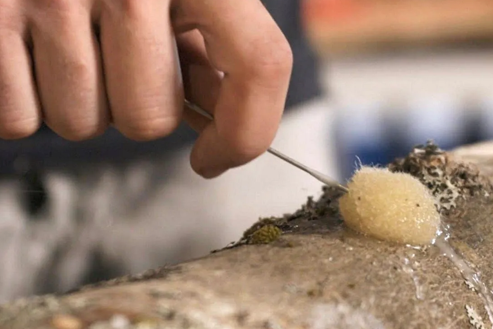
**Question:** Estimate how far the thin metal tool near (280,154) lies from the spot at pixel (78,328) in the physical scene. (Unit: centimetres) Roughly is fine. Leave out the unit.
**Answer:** 10

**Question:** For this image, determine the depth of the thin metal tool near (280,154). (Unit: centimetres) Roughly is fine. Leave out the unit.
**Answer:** 40

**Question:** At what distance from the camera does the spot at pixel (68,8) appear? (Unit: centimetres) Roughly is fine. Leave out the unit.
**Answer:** 36

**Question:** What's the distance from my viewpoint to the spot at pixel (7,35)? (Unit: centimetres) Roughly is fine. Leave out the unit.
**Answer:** 36

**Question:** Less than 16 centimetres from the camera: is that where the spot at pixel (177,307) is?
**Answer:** no

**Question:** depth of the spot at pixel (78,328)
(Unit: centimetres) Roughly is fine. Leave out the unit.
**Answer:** 33

